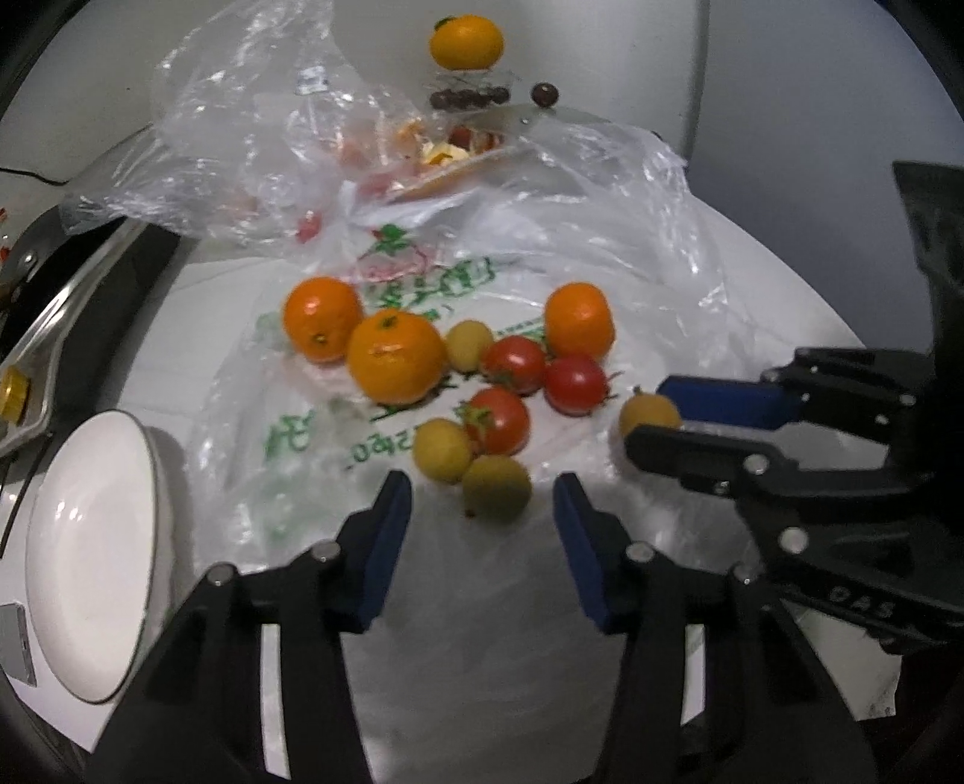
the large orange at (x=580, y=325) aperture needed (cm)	3.2
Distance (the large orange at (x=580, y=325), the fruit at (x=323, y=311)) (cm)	12.3
